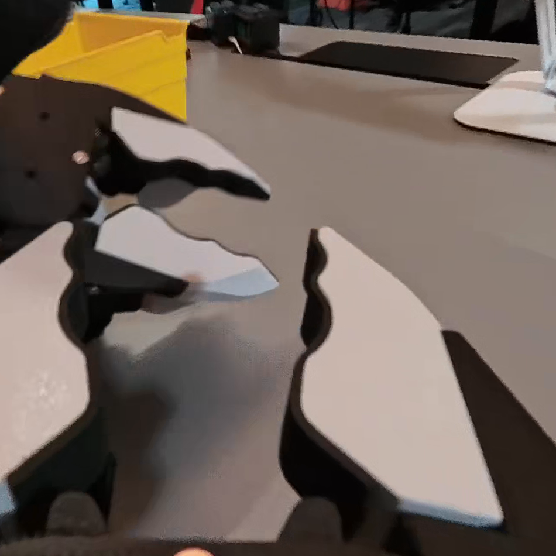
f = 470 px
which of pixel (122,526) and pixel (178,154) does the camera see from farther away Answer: pixel (178,154)
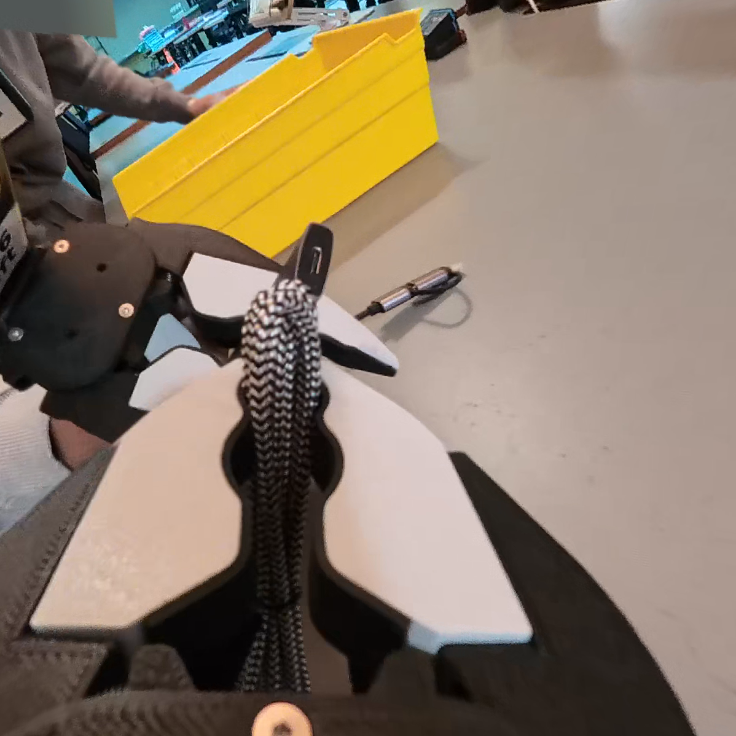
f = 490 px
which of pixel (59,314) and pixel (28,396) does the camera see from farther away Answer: pixel (28,396)
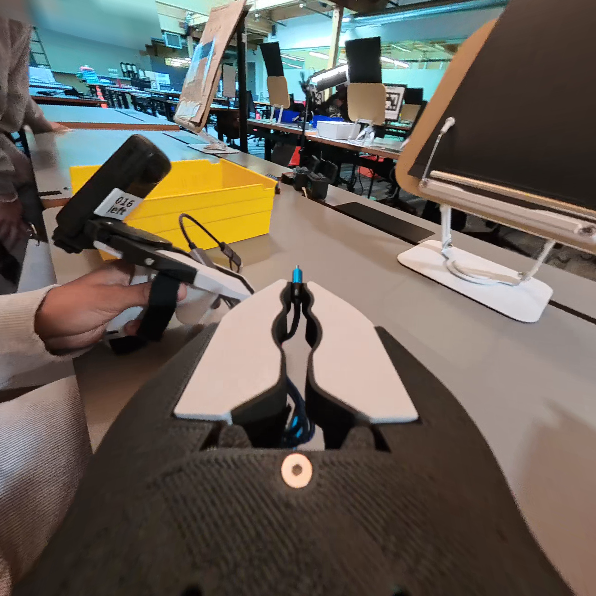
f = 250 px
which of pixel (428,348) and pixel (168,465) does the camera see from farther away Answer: pixel (428,348)
